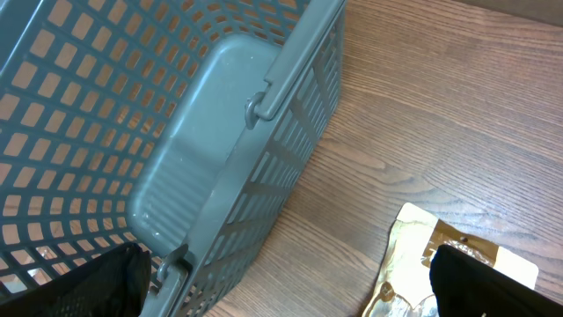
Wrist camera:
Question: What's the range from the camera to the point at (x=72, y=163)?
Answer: 353 millimetres.

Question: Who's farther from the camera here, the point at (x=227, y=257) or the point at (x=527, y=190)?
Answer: The point at (x=527, y=190).

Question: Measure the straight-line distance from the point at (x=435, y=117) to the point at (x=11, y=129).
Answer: 487 millimetres.

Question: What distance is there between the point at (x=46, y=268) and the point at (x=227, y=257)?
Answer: 211 millimetres.

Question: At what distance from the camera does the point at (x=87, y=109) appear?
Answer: 334 millimetres.

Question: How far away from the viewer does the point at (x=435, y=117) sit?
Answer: 383 millimetres.

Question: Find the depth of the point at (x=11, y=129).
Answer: 282 millimetres.

